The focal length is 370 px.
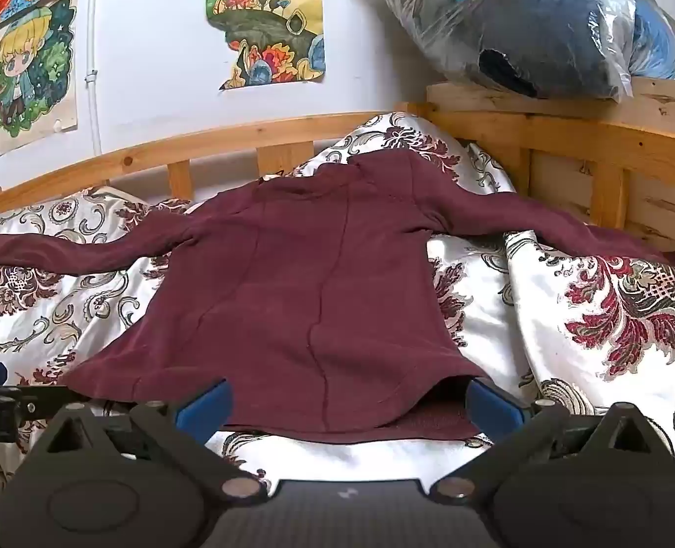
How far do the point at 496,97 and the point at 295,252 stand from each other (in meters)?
0.44

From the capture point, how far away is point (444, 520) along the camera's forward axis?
0.04 metres

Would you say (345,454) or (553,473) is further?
(345,454)

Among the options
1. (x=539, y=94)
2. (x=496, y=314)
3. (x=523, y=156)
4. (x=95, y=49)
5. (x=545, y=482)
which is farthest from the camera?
(x=95, y=49)

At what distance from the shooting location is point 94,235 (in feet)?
1.87

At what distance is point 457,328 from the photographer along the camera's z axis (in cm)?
30.1

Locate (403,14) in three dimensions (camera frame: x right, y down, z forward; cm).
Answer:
(12.1, -50.1, 56.6)

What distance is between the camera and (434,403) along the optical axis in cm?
21.5

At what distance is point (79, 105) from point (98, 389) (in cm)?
71.8

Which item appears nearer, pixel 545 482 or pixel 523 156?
pixel 545 482

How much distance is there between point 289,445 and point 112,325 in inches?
11.65

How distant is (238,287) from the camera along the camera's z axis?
0.41 m

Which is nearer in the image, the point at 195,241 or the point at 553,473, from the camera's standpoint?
the point at 553,473

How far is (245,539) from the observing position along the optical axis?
41mm

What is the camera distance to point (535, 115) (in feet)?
1.43

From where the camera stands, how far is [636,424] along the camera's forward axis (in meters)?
0.06

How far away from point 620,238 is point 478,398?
0.36 m

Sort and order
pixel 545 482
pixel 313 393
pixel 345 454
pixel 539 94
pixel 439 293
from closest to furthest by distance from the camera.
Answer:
1. pixel 545 482
2. pixel 345 454
3. pixel 313 393
4. pixel 439 293
5. pixel 539 94

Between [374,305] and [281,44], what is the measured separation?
660 millimetres

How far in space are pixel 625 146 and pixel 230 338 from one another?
47.7 cm

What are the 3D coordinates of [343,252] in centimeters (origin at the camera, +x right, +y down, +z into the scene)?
(0.7, -2.6, 44.6)

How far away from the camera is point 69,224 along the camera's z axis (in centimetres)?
54.7

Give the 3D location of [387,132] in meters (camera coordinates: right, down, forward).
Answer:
(0.086, -0.251, 0.609)
